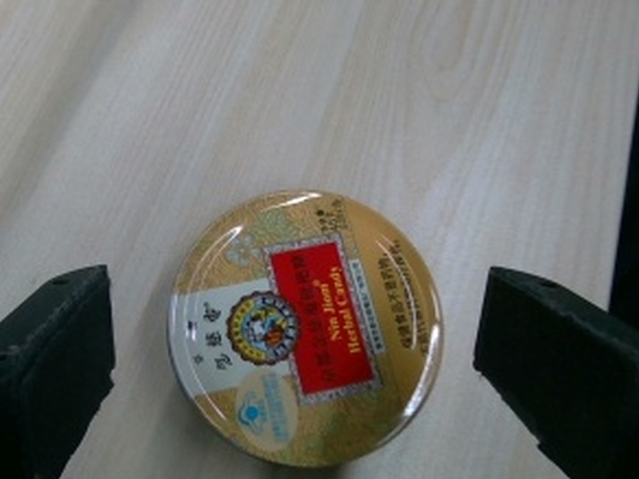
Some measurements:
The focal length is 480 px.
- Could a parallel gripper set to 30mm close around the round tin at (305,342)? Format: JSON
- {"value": false}
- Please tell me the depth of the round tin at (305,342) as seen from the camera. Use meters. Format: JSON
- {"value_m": 0.118}
